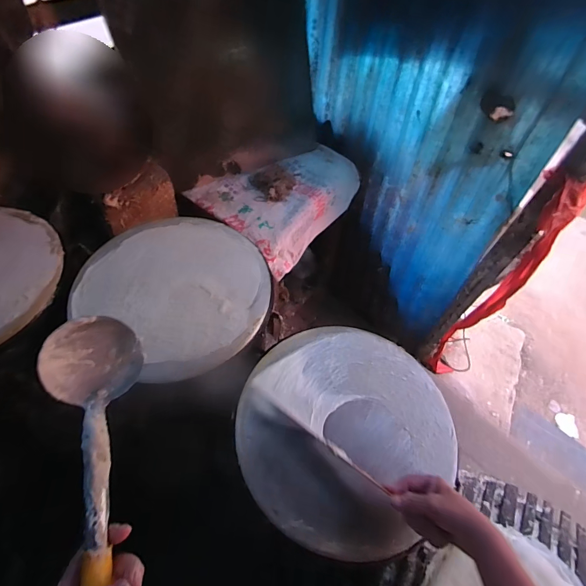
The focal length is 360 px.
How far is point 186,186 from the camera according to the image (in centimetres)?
104.8

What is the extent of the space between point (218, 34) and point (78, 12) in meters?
0.330

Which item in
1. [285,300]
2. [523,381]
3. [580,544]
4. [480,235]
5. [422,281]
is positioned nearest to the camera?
[580,544]

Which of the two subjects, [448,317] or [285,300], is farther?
[285,300]

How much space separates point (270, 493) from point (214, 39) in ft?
3.399

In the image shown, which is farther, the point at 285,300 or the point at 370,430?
the point at 285,300

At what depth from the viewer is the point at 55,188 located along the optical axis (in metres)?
1.012

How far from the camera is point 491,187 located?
0.875 meters

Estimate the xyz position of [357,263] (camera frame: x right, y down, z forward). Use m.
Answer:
(0.272, -0.124, 1.518)

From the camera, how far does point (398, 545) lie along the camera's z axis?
53.7 cm

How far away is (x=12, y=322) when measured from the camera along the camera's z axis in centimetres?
65.5

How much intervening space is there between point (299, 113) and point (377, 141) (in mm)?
258

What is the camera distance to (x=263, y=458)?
0.575 meters

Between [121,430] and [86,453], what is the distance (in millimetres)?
706

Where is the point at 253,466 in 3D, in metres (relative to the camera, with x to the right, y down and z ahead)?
(-0.063, 0.277, 0.571)

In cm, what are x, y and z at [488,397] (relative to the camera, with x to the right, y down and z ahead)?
(88.0, 46.7, 160.6)

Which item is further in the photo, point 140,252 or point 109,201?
point 109,201

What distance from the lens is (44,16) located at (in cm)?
82.1

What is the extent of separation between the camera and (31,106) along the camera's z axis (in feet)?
2.884

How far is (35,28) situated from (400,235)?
109.9cm

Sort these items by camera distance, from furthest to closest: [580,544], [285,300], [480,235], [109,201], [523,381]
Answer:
[523,381] → [285,300] → [480,235] → [109,201] → [580,544]

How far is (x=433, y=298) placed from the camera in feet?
4.200

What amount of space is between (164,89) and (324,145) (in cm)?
51.1
